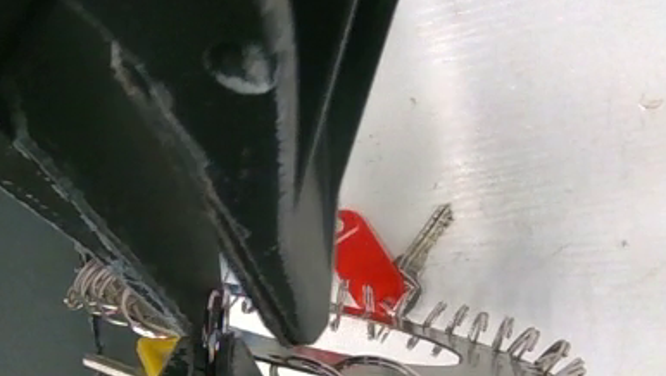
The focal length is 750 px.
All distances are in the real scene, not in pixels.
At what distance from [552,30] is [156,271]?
0.24 metres

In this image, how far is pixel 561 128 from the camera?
12.36 inches

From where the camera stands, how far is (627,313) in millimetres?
303

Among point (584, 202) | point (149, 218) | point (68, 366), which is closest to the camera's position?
point (149, 218)

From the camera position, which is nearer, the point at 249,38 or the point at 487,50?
the point at 249,38

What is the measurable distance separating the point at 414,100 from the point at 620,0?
85 mm

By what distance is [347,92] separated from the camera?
13.7 centimetres

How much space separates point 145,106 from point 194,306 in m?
0.06

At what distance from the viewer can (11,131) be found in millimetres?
95

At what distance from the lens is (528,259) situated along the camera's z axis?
0.31 m

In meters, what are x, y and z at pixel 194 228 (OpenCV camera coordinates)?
(-0.027, 0.008, 0.140)

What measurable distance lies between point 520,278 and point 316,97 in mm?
220

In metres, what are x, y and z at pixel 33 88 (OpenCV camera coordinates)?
(-0.041, -0.014, 0.098)

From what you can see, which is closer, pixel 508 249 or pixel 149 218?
pixel 149 218

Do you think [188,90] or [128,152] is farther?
[128,152]

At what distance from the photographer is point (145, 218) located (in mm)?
125

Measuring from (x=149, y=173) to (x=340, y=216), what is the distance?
20.1cm

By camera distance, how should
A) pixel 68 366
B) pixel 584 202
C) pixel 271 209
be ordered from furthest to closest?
pixel 68 366
pixel 584 202
pixel 271 209

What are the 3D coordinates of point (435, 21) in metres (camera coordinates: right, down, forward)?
(0.041, -0.068, 0.327)

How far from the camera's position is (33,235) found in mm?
349

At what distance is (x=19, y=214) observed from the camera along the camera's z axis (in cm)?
35.1

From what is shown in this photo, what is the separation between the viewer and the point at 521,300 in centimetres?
30.9

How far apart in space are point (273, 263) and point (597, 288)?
8.83 inches
